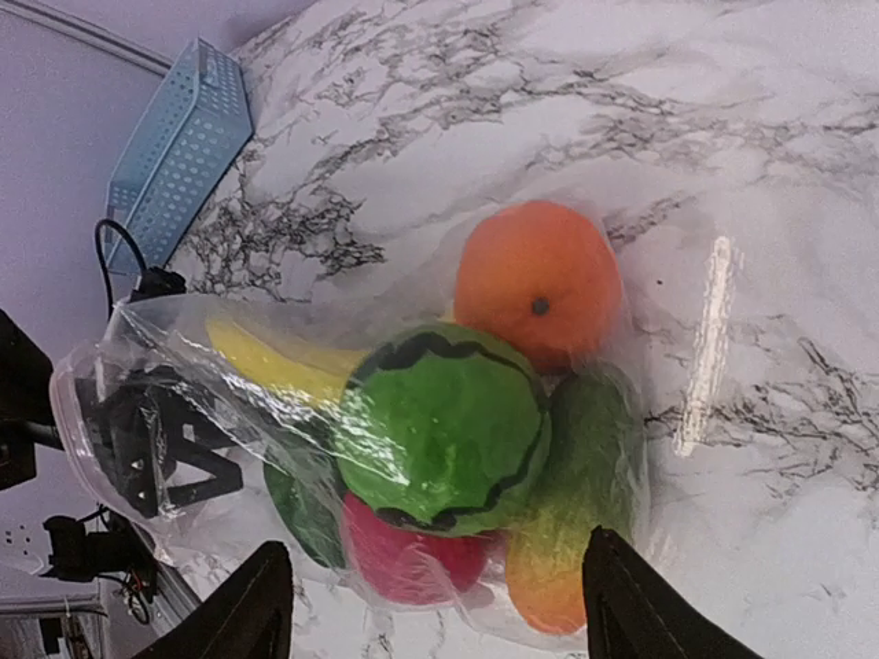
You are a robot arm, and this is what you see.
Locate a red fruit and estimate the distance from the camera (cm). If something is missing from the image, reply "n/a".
405,558, 18 centimetres
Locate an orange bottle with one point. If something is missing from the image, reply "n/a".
n/a
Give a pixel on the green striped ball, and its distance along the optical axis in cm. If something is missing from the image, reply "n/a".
440,426, 14 centimetres
